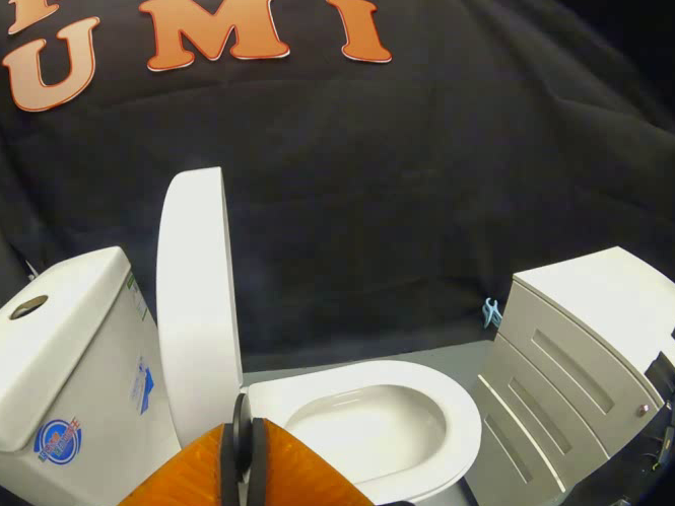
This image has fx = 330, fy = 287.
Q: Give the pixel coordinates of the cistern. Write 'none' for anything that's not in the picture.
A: (42, 363)
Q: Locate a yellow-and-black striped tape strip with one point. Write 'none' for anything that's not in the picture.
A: none
